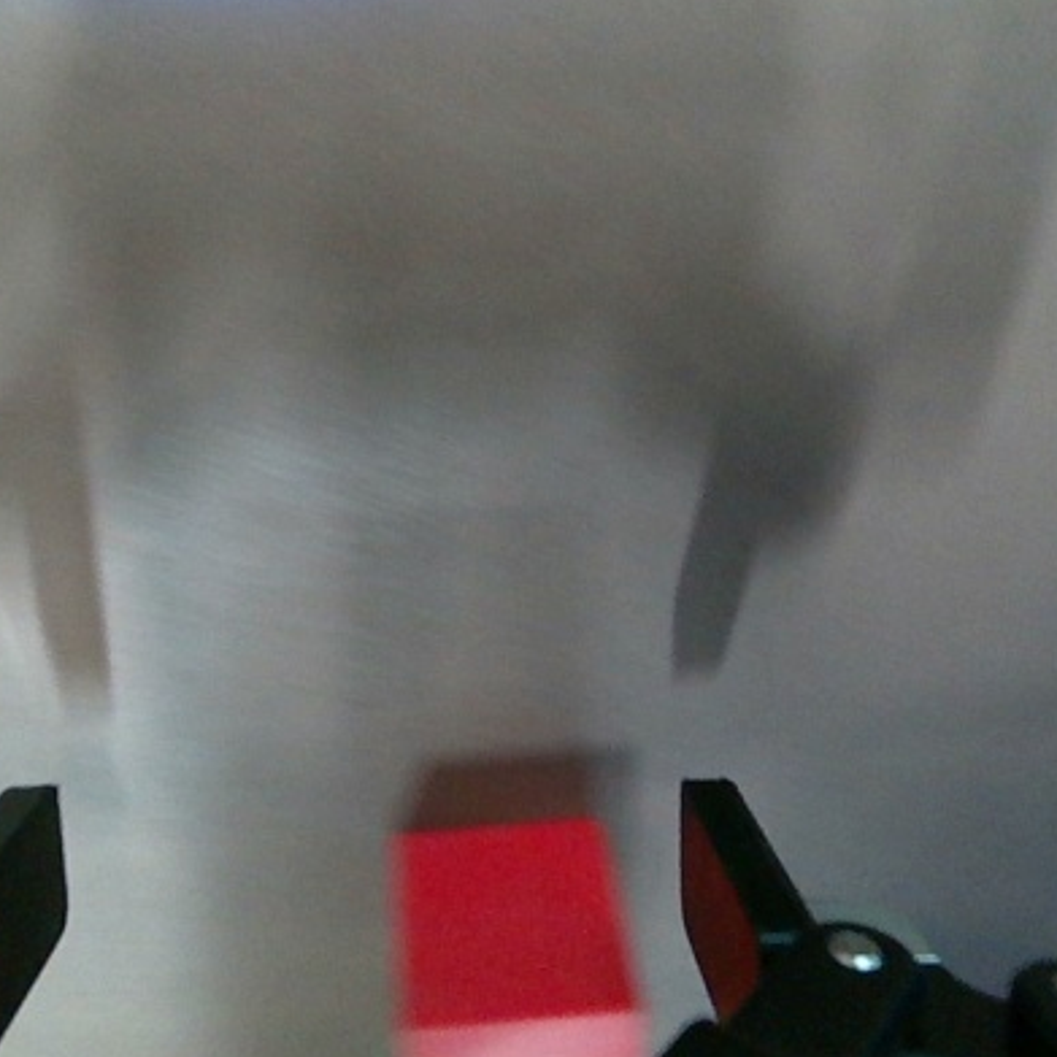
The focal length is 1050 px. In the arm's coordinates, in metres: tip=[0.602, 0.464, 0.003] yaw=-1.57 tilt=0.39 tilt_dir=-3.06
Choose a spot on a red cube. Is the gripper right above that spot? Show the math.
Red cube: pixel (504, 931)
Going straight down, the gripper lands at: (373, 763)
Offset right in the picture ≈ 0.020 m
Offset up in the picture ≈ -0.016 m
Picture right, in the arm's axes = (cos(yaw), sin(yaw)) = (cos(-1.57), sin(-1.57)) = (0.001, -1.000)
Picture up, in the arm's axes = (-sin(yaw), cos(yaw)) = (1.000, 0.001)
Move = offset right × picture right + offset up × picture up = 0.020 × (0.001, -1.000) + (-0.016) × (1.000, 0.001) = (-0.016, -0.020) m
Target = tip + move = (0.602, 0.464) + (-0.016, -0.020) = (0.586, 0.444) m
Distance to move = √((-0.016)² + (-0.020)²) = 0.026 m
Lined up (within 0.02 m)? 0.026 ≥ 0.02, so no
